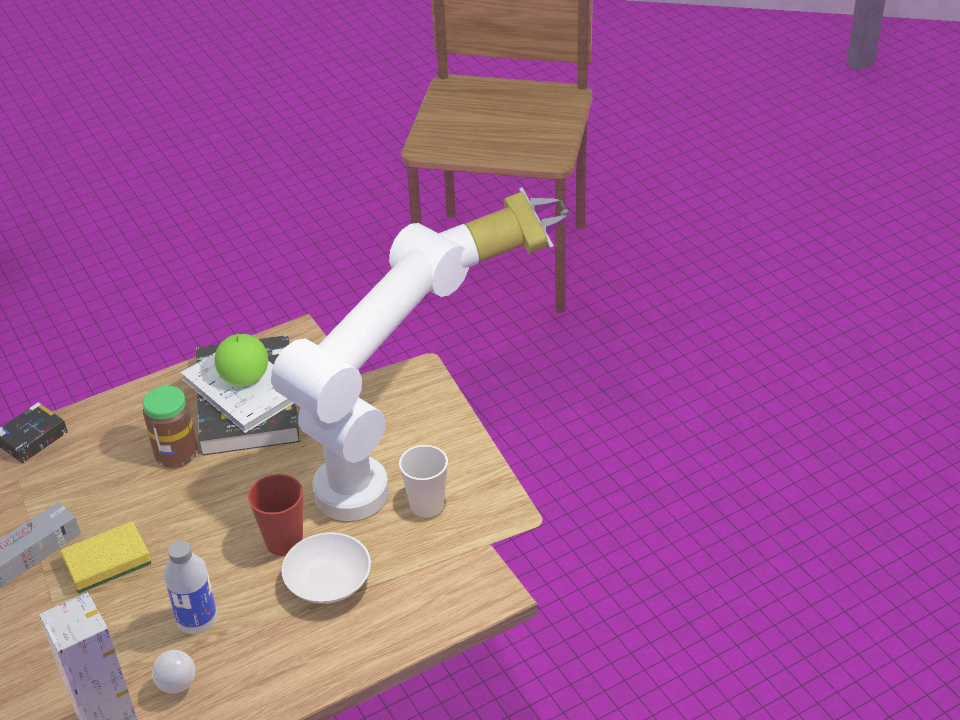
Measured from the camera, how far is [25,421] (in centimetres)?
230.5

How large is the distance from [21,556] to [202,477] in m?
0.294

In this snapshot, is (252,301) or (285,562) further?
(252,301)

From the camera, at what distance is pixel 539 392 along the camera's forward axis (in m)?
3.664

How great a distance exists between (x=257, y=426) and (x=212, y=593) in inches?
13.56

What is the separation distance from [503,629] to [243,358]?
60.1 centimetres

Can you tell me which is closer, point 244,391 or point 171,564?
point 171,564

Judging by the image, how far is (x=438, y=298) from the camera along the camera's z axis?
395.6 centimetres

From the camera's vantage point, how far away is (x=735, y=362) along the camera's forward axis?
3723 mm

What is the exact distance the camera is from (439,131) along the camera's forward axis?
373.5 centimetres

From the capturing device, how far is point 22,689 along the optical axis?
1955mm

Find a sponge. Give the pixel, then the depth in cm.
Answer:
[105,557], 208.9 cm

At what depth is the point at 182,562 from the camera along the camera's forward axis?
1.935 m

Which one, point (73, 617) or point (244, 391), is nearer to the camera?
point (73, 617)

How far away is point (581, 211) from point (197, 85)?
1499 millimetres

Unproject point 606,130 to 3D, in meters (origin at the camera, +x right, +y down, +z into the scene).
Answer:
(0.396, -0.718, 4.548)

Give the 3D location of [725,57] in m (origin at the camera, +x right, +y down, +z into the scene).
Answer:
(0.820, -1.010, 4.854)

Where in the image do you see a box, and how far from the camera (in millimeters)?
(31,432), 2286 millimeters

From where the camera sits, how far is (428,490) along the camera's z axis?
2.111 meters
